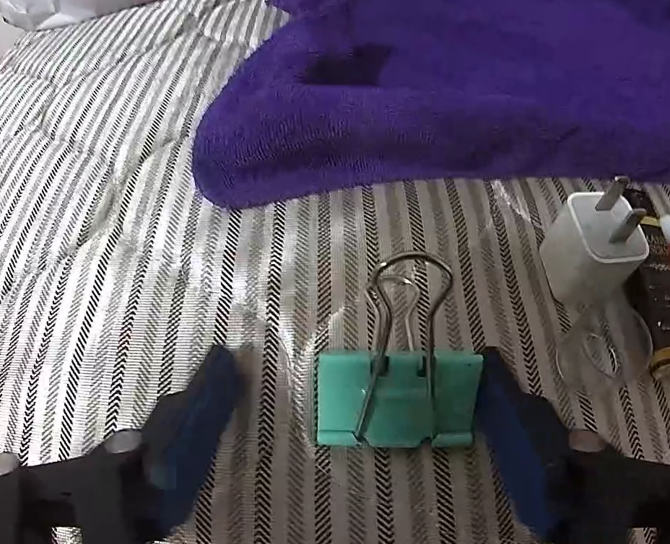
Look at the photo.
Prompt: need distance the point at <458, 511> to the point at <296, 451>
A: 2.5 cm
B: 1.4 cm
C: 4.6 cm
D: 0.7 cm
Response: C

Prompt: How far off is the point at <590, 21> from whoever took this picture?
A: 36.8 cm
B: 24.4 cm
C: 55.5 cm
D: 83.6 cm
Response: B

Prompt: Note to self: check how much farther the point at <566, 40> is from the camera than the point at <458, 511>.
A: 6.3 cm
B: 1.7 cm
C: 12.2 cm
D: 3.3 cm
Response: C

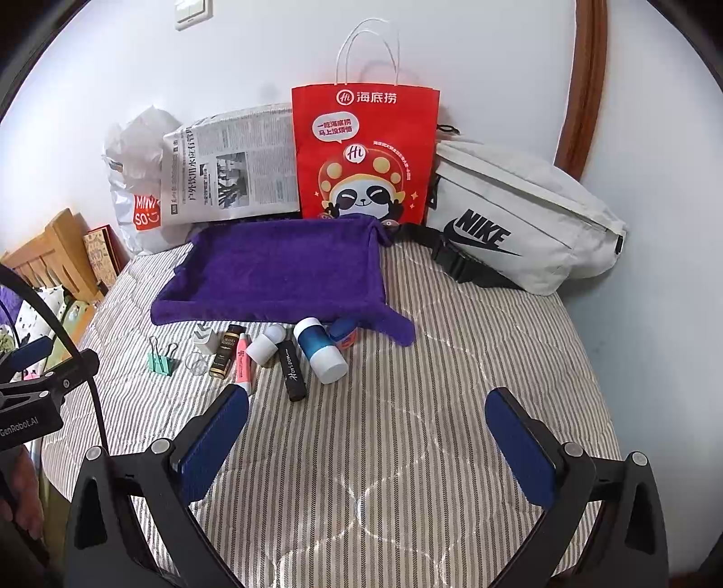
Prompt: need distance the point at <408, 455> to the point at <316, 198>
A: 42.5 cm
B: 62.5 cm
C: 29.0 cm
D: 19.7 cm
Response: A

Prompt: How far off is the point at <147, 211> from whoever took this picture?
A: 38.1 cm
B: 66.9 cm
Response: A

Prompt: Note to self: check how much farther the point at <519, 211> is from the camera than the point at <235, 528>.
A: 11.7 cm
B: 33.4 cm
C: 23.5 cm
D: 16.6 cm
Response: D

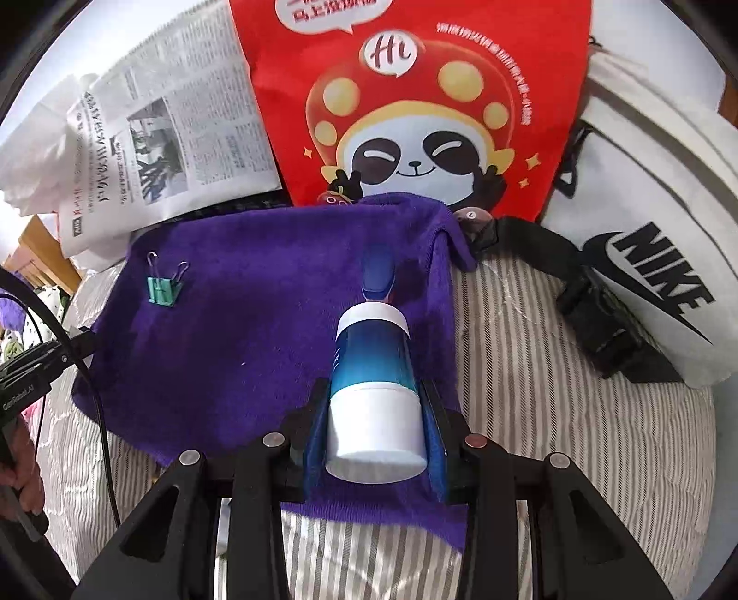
Prompt: need distance the point at <594, 243> to the point at <321, 117>
A: 22.9 cm
B: 44.5 cm
C: 86.6 cm
Response: A

Prompt: How far off is the point at <168, 215> from whoever took this picture?
A: 10.1 cm
B: 21.8 cm
C: 47.1 cm
D: 4.7 cm
Response: B

Prompt: Note to self: check how much farther the point at <181, 400> is from the camera than the point at <377, 393>.
A: 8.3 cm
B: 14.4 cm
Response: A

